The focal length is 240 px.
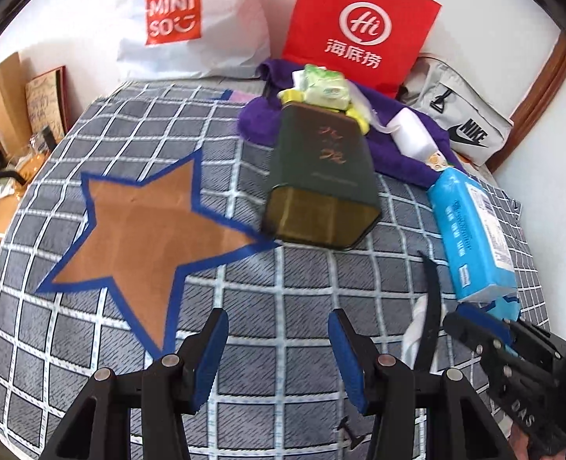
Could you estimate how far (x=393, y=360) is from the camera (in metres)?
0.07

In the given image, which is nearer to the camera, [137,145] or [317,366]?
[317,366]

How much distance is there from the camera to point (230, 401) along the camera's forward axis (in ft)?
0.39

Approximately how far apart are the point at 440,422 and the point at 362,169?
161mm

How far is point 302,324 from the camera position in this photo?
0.16 m

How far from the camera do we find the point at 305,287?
0.573 feet

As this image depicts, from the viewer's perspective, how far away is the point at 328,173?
155mm

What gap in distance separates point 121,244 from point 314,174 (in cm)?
14.9

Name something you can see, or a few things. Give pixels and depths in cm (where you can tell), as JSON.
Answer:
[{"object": "white block", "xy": [411, 134], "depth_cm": 29.0}, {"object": "grey Nike bag", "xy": [466, 118]}, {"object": "purple towel", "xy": [396, 156], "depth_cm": 25.0}, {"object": "checked bedspread", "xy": [282, 294], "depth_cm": 16.6}, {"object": "orange star", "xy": [145, 236], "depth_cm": 16.2}, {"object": "dark green box", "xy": [321, 177], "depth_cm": 15.2}]

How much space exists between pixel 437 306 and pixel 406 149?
0.23 meters

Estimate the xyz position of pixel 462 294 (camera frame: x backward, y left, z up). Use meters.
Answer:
(-0.198, -0.193, -0.063)

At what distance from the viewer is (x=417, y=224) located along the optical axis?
249 millimetres

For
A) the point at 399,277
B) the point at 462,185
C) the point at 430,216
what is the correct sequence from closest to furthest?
1. the point at 399,277
2. the point at 462,185
3. the point at 430,216

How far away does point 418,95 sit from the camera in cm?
38.1

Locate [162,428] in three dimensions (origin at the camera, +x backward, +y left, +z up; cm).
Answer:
(-4.0, 3.1, -5.0)

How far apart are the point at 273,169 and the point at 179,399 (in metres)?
0.14

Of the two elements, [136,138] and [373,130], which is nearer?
[136,138]

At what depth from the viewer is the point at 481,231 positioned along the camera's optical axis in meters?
0.19
